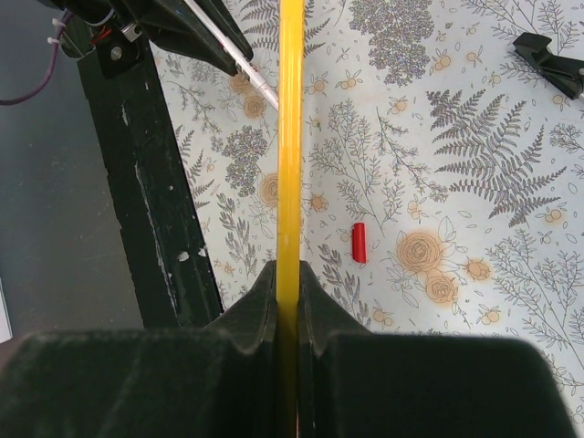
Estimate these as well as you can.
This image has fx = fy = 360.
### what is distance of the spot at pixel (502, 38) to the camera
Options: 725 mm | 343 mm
343 mm

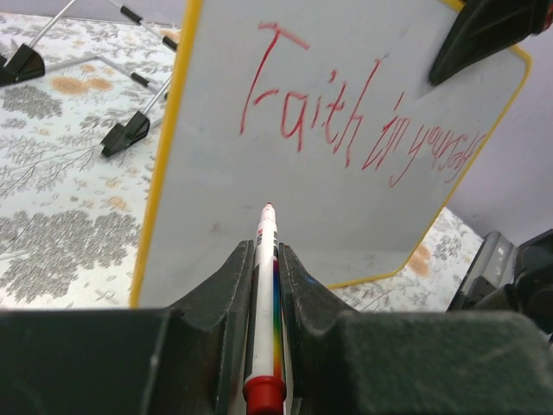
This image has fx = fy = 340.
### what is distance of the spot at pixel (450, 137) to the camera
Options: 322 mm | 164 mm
322 mm

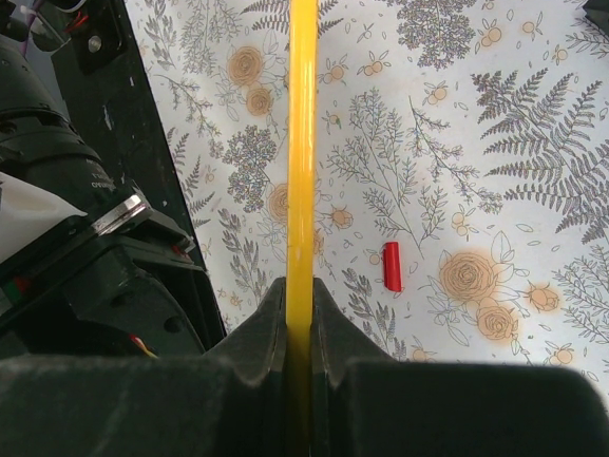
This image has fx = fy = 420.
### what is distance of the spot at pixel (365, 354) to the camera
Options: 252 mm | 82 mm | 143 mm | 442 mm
82 mm

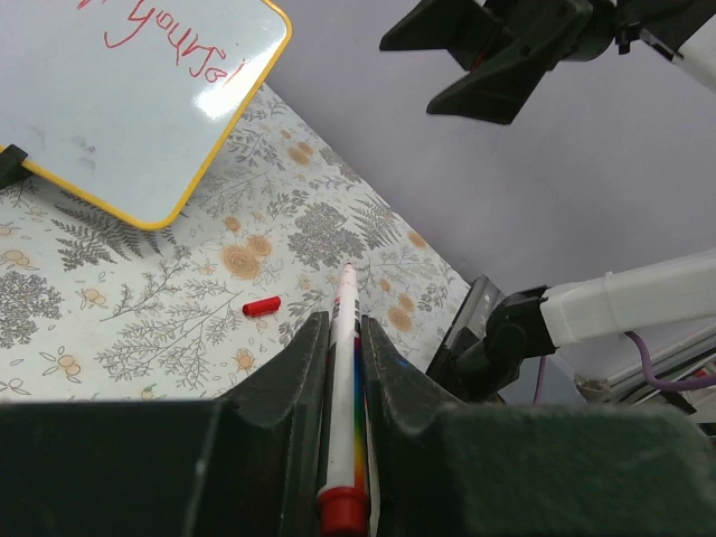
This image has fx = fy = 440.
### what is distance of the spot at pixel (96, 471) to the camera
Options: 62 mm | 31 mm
31 mm

